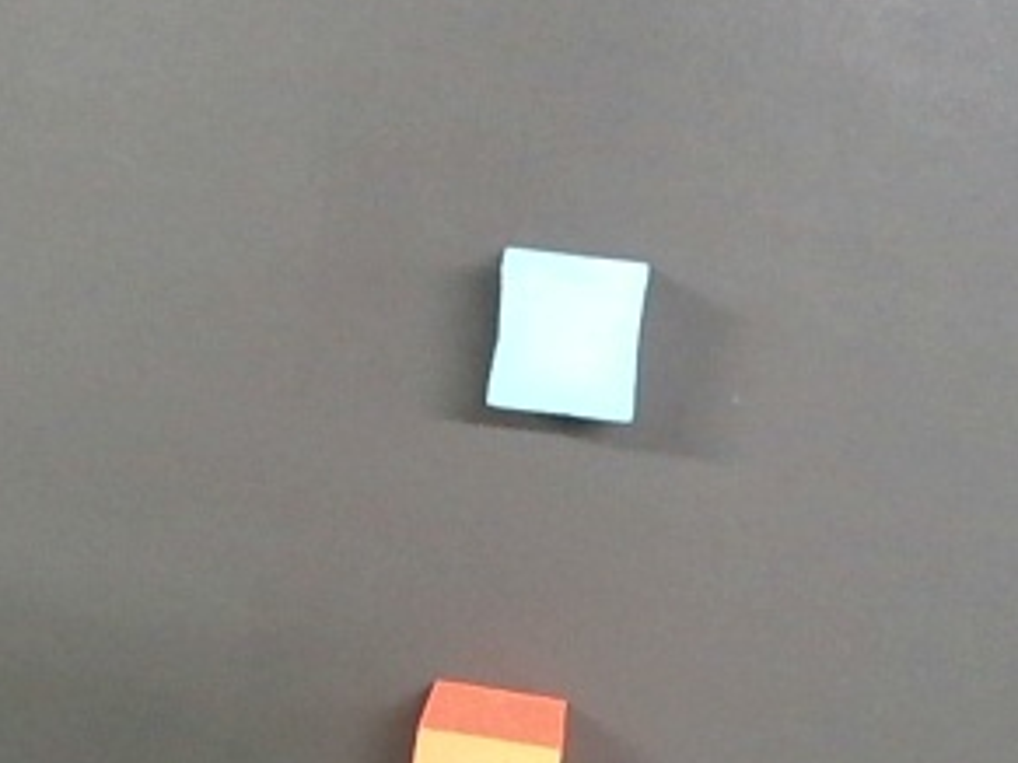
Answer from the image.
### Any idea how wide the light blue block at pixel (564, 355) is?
55mm.

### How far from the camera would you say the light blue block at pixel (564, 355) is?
537mm.

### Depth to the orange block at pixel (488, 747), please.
561mm.

